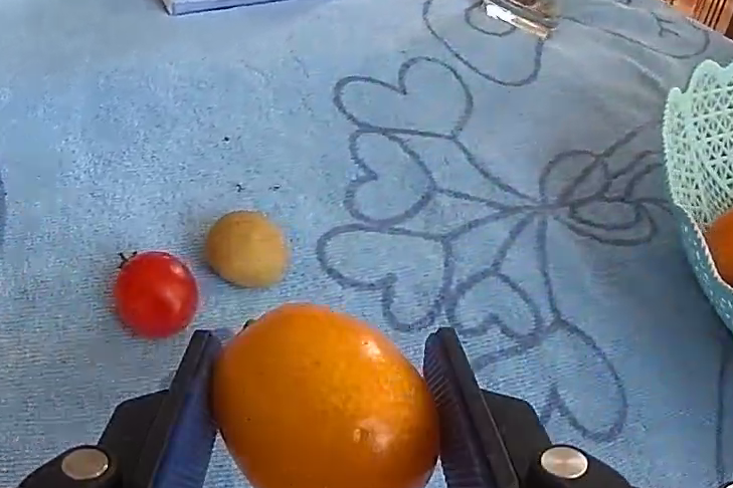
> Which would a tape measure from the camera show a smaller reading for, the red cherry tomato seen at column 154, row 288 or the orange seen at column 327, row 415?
the orange
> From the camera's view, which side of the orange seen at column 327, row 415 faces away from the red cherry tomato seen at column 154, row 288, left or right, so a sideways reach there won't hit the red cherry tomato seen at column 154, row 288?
right
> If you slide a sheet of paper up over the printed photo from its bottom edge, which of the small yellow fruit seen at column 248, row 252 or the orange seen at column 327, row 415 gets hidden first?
the orange
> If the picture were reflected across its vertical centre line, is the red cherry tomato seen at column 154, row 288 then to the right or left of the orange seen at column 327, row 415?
right
